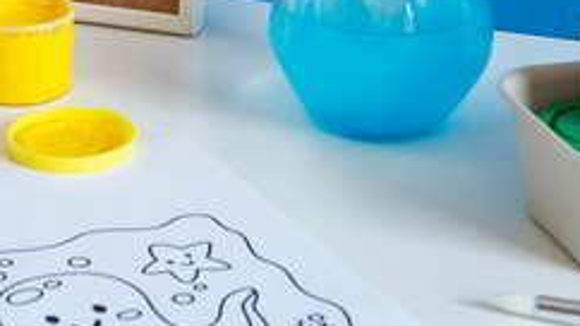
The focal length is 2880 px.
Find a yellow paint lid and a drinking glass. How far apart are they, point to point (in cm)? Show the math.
Yellow paint lid: at (73, 140), depth ≈ 103.9 cm
Drinking glass: at (372, 25), depth ≈ 103.6 cm
Gap across the image ≈ 11.6 cm
Depth gap = 103.9 - 103.6 = 0.3 cm
Distance = √(gap across the image² + depth gap²) = √(11.6² + 0.3²) = 11.6 cm
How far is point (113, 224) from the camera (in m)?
0.977
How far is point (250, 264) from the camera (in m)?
0.955
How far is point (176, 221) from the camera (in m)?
0.981
